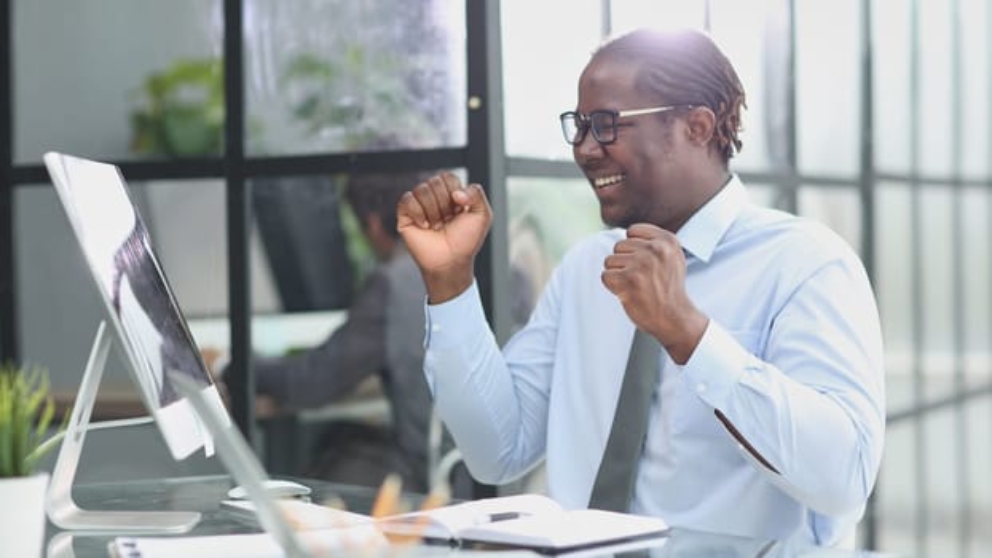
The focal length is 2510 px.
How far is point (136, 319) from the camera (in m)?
2.601
